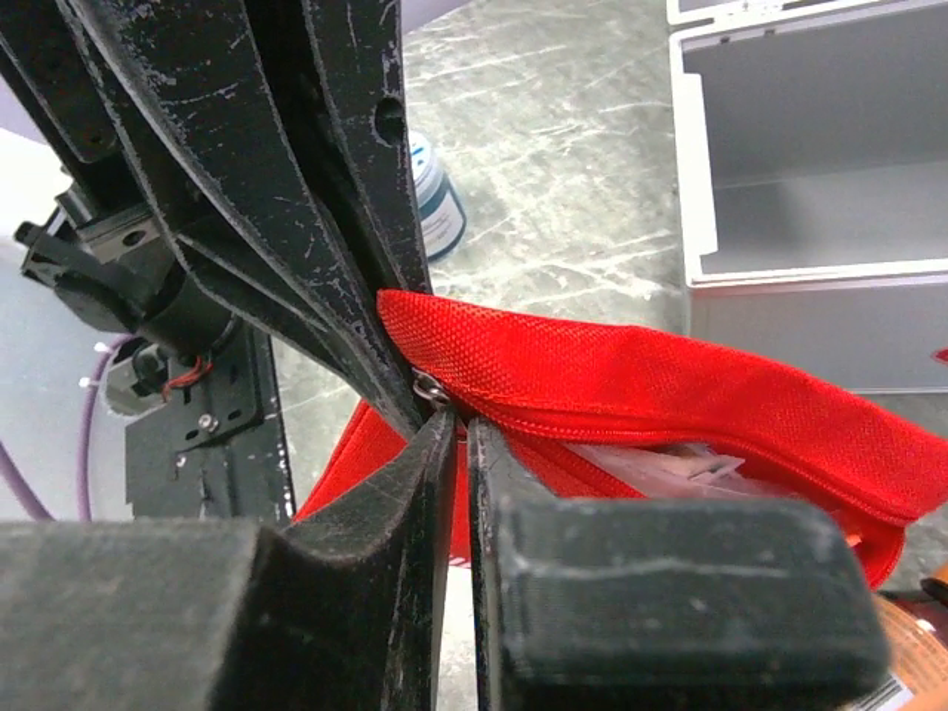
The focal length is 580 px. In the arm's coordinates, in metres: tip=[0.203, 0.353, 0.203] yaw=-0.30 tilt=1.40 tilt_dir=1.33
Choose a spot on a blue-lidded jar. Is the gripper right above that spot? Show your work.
Blue-lidded jar: at (442, 215)
Where the gripper would land: (583, 551)
Error right in the image ≈ -0.078 m
Error up in the image ≈ 0.225 m
Image right, in the arm's axes = (cos(yaw), sin(yaw)) = (cos(-0.30), sin(-0.30)) = (0.955, -0.296)
Image up, in the arm's axes = (-sin(yaw), cos(yaw)) = (0.296, 0.955)
Move = error right × image right + error up × image up = -0.078 × (0.955, -0.296) + 0.225 × (0.296, 0.955) = (-0.008, 0.238) m
Target = tip + move = (0.203, 0.353) + (-0.008, 0.238) = (0.195, 0.591) m
Distance to move = √((-0.008)² + 0.238²) = 0.238 m
Lined up (within 0.02 m)? 0.238 ≥ 0.02, so no
